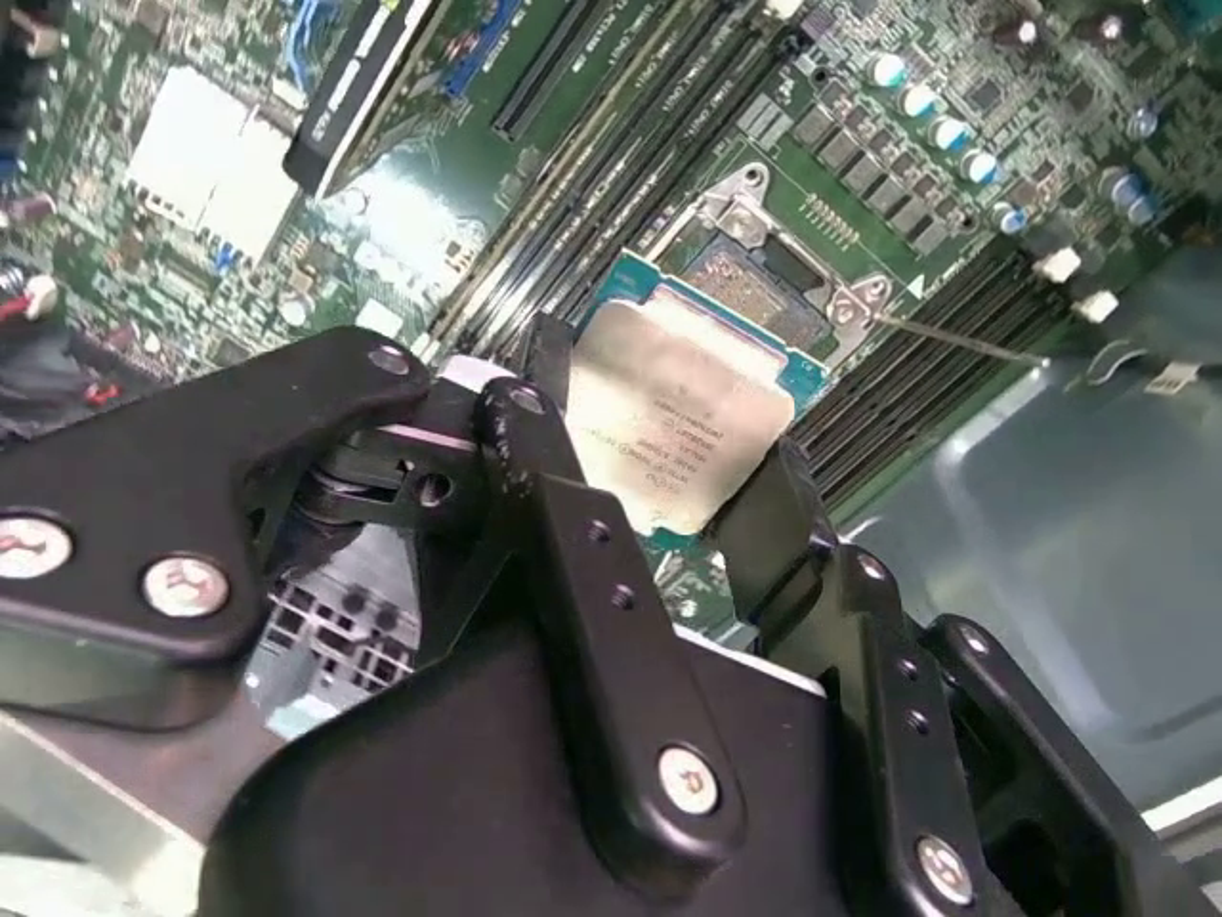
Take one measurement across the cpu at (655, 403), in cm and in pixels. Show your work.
True size ≈ 4.2 cm
Opposite edges: (571, 353), (759, 464)
Size in the image = √((759 - 571)² + (464 - 353)²) = 218 px
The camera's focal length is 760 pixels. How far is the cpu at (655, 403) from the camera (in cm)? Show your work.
Distance = focal length · true size / size in the image = 760 · 4.2 / 218 = 14.6 cm
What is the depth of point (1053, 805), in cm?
9.1
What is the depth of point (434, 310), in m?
0.26
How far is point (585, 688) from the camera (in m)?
0.07
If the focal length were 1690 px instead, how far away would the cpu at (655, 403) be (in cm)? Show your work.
Distance = focal length · true size / size in the image = 1690 · 4.2 / 218 = 32.6 cm
